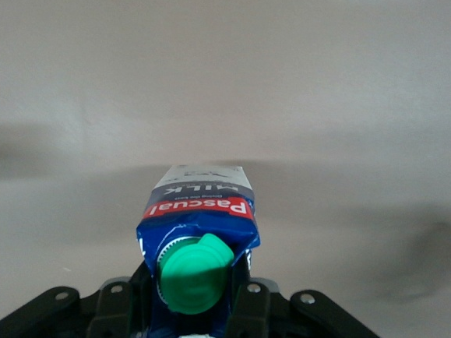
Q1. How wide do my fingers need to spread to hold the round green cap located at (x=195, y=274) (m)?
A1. 0.030 m.

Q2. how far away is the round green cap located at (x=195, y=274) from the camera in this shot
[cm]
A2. 12.9 cm.

